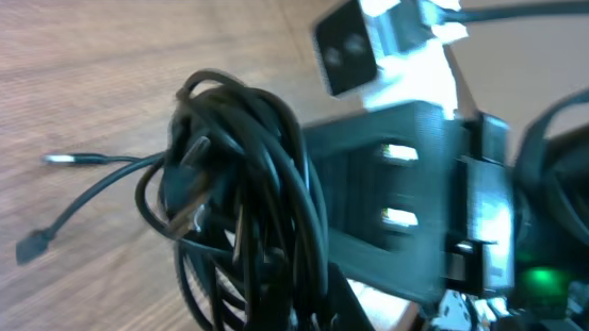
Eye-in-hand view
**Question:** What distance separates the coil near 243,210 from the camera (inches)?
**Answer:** About 3.8 inches.

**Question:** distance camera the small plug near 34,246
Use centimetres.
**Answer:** Approximately 22.2 centimetres.

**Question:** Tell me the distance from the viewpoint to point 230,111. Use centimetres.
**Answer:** Roughly 9.3 centimetres from the viewpoint.

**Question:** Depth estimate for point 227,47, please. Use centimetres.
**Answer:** It's about 35.4 centimetres away.

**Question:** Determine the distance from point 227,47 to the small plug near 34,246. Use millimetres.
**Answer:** Straight line: 235 millimetres.

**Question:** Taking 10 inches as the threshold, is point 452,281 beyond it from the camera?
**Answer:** No

